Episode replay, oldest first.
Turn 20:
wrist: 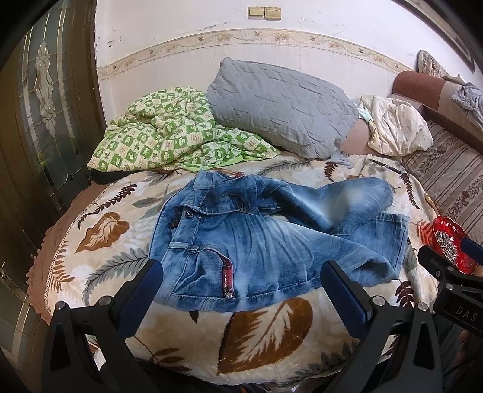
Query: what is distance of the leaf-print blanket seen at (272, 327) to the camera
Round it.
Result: 21 centimeters.
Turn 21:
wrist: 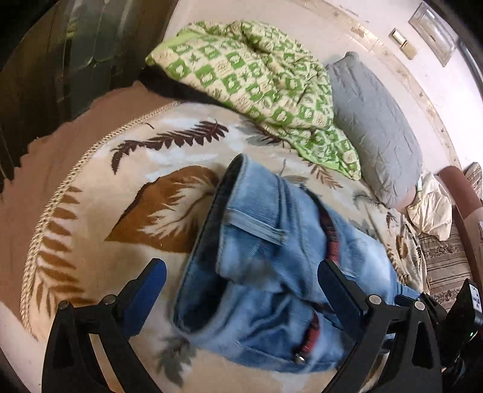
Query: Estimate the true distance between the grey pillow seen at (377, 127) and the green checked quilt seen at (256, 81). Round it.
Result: 42 centimeters.
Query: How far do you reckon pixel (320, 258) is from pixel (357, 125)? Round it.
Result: 51 centimeters.
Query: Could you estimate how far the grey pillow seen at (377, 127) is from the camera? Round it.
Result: 44 centimeters.
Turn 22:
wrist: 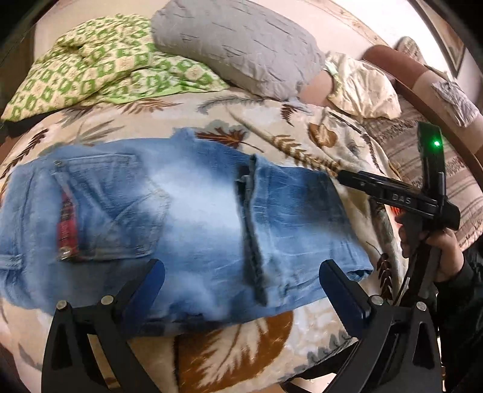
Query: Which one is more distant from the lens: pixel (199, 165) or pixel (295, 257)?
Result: Pixel (199, 165).
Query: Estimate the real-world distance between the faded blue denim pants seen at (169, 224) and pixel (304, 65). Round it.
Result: 60 centimeters.
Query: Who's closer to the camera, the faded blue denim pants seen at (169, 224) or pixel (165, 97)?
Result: The faded blue denim pants seen at (169, 224).
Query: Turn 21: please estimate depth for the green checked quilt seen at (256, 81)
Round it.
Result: 34 centimeters.
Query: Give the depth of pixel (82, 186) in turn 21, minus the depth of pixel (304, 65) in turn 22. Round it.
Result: -28 centimeters.
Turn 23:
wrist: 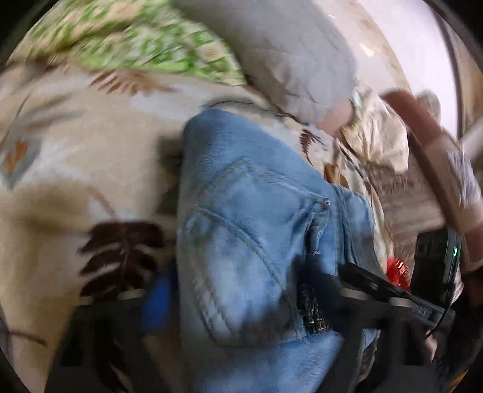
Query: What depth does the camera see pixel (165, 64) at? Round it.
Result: 22 centimeters.
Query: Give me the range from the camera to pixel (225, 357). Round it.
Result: 7 centimeters.
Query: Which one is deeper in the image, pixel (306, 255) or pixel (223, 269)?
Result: Pixel (306, 255).
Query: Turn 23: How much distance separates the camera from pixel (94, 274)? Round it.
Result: 8 centimeters.
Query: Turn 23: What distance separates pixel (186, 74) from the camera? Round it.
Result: 25 centimeters.
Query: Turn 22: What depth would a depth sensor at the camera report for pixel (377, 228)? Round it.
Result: 26 centimeters.
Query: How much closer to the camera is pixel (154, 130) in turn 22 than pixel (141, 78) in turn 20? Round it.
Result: 50 centimeters.
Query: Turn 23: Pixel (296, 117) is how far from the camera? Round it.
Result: 36 centimeters.
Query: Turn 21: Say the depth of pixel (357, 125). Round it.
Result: 45 centimeters.
